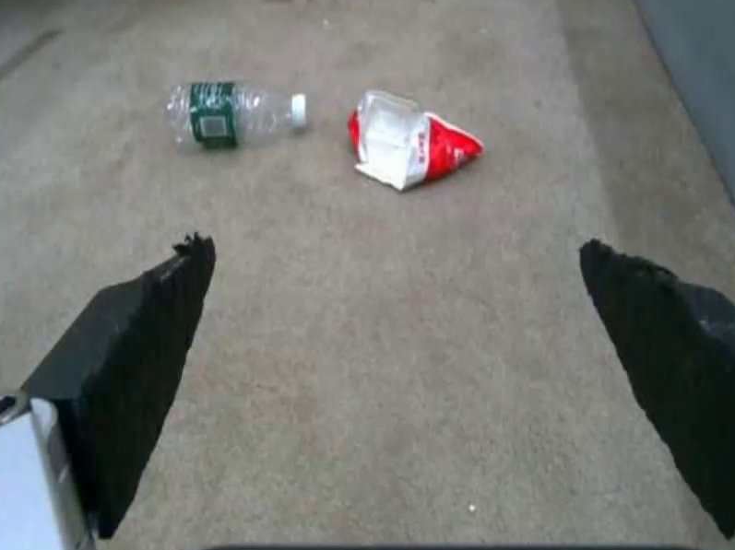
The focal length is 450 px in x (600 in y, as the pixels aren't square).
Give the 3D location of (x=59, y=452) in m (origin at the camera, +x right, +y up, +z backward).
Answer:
(-0.048, -0.021, -0.070)

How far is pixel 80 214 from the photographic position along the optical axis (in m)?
0.535

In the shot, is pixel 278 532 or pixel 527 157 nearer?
pixel 278 532

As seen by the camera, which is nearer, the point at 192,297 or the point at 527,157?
the point at 192,297

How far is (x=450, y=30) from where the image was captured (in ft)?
2.531

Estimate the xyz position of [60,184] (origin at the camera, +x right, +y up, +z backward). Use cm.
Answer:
(-40.0, 8.9, -57.3)

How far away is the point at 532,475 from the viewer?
0.327 meters

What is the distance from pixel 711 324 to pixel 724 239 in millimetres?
470

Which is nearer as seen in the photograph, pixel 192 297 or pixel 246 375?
pixel 192 297

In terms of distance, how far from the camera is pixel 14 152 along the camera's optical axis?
622 millimetres

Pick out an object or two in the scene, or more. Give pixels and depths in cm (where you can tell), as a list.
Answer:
- clear bottle (229, 112)
- red-white snack bag (408, 139): 51.4 cm

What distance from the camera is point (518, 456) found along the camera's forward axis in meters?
0.335

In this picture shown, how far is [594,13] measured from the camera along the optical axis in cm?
78.2

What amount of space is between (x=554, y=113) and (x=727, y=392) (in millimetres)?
581

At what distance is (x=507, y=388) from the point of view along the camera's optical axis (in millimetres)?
369

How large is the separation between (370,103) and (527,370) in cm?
29.7

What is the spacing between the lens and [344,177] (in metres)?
0.546

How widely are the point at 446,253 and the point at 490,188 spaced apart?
0.333ft
